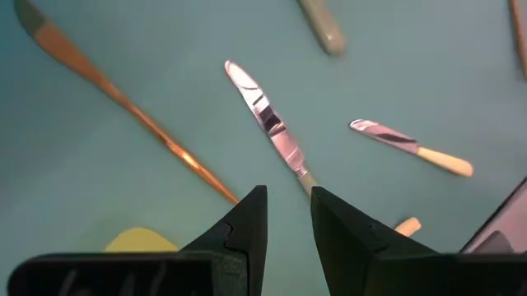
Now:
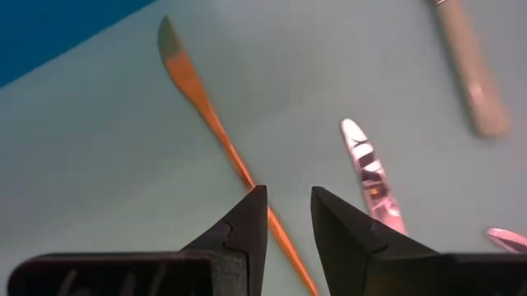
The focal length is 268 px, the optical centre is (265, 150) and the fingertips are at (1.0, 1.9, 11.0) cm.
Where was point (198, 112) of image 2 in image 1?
[93, 84]
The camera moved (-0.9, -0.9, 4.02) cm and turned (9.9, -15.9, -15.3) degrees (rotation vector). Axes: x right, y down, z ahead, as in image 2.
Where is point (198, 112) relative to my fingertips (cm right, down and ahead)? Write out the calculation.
Match in image 1: (93, 84)
Lens distortion: small
With the camera's turn undone = (93, 84) rotated by (-9.9, 15.9, 15.3) degrees = (201, 108)
Parallax in y = 108 − 112 = -4 px, too small to triangulate
Depth by eye ≈ 16.4 cm
Right of the camera = (x − centre x) × depth ÷ focal length = (198 − 265) × 16.4 ÷ 268 = -4.1 cm
Down from the camera = (y − centre y) × depth ÷ focal length = (112 − 150) × 16.4 ÷ 268 = -2.3 cm
Offset = (right, down, depth) − fingertips = (-4.1, -2.3, 16.4) − (1.0, 1.9, 11.0) = (-5.1, -4.2, 5.4) cm
If I closed now, would that point be between the fingertips? no
